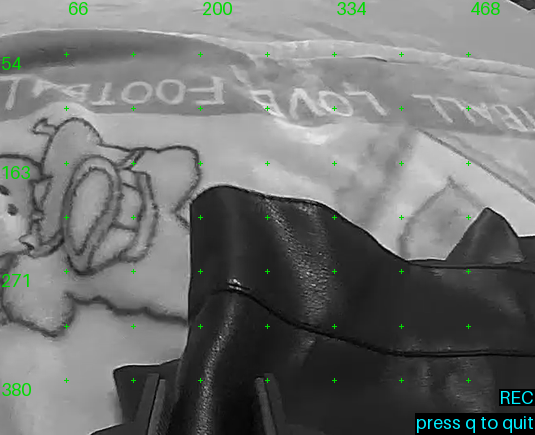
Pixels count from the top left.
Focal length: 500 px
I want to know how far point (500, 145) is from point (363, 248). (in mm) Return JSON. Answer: {"answer_mm": 305}
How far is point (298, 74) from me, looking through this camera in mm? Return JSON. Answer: {"answer_mm": 480}
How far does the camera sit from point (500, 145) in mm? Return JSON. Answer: {"answer_mm": 414}
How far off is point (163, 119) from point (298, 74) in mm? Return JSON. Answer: {"answer_mm": 163}
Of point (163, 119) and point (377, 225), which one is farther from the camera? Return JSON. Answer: {"answer": "point (163, 119)"}
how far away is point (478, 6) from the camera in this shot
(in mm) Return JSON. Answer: {"answer_mm": 1037}
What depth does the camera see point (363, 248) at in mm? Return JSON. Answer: {"answer_mm": 178}
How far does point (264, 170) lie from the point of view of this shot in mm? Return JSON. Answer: {"answer_mm": 337}
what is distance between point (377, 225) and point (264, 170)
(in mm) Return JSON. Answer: {"answer_mm": 85}
